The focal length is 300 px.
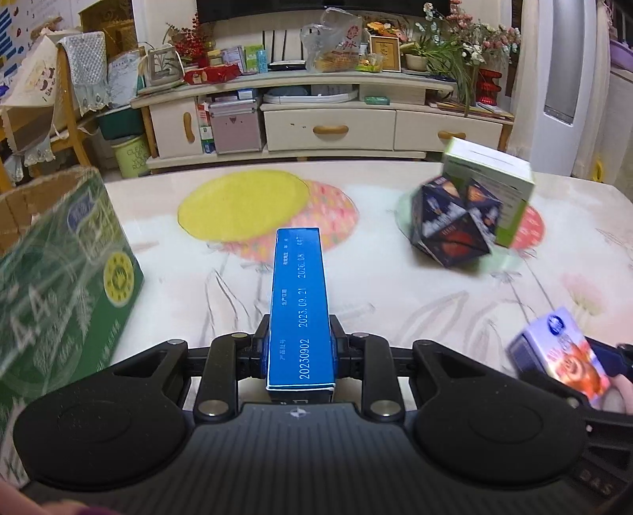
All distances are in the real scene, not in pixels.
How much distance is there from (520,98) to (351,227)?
1.330 metres

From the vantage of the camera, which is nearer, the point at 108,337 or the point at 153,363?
the point at 153,363

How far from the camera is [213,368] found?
7.8cm

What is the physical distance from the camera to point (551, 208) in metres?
0.275

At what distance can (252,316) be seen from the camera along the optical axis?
0.184 meters

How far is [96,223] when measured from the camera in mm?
137

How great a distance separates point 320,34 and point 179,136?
2.405ft

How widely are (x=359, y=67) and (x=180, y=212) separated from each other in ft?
3.584

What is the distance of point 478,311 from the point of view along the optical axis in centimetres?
17.6

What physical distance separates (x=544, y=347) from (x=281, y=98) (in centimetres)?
119.4

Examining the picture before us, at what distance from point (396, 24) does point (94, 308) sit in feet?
5.029

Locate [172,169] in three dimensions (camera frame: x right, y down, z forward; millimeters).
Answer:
(-644, -411, 1269)

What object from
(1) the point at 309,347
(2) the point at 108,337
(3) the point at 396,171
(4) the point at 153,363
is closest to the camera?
(4) the point at 153,363

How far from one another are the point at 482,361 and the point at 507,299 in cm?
6.2

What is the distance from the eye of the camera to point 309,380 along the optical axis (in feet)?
0.314

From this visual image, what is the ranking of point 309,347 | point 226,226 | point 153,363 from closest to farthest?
point 153,363 → point 309,347 → point 226,226

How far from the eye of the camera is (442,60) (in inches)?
40.12

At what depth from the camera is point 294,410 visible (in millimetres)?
60

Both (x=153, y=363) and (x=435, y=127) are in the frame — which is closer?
(x=153, y=363)

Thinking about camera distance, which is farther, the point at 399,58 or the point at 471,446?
the point at 399,58

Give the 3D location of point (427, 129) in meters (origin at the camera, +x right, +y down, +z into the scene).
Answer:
(0.495, -0.524, 1.089)

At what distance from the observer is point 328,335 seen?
11.3 centimetres

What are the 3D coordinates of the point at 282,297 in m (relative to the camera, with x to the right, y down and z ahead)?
(-0.012, 0.018, 0.132)
